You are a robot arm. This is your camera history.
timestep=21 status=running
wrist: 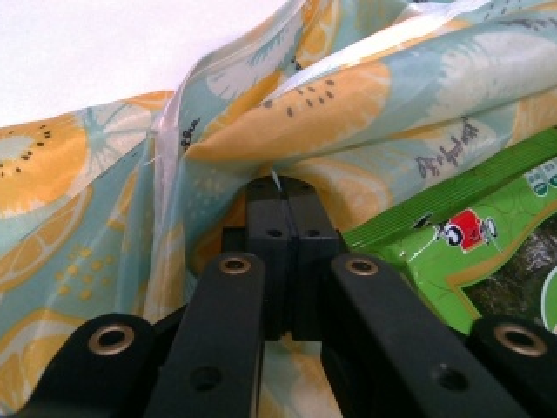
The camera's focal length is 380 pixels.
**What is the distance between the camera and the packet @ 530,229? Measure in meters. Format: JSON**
{"value_m": 0.130}

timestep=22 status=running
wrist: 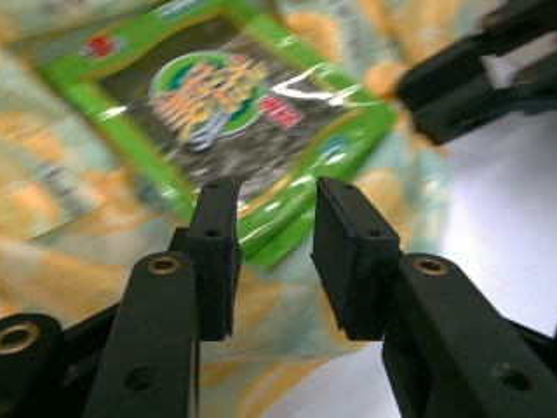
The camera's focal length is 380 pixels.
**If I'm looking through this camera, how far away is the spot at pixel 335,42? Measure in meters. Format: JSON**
{"value_m": 0.194}

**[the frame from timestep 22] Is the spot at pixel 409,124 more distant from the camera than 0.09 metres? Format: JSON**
{"value": true}

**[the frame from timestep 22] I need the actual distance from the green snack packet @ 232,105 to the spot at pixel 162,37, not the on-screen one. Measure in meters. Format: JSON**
{"value_m": 0.052}

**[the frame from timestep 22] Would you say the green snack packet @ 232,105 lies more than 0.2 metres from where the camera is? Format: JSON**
{"value": false}

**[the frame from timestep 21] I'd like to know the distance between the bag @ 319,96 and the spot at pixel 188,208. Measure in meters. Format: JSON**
{"value_m": 0.041}

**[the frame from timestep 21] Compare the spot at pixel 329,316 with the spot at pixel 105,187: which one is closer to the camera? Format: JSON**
{"value": "spot at pixel 329,316"}

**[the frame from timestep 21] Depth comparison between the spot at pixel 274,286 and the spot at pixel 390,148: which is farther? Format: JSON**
{"value": "spot at pixel 390,148"}

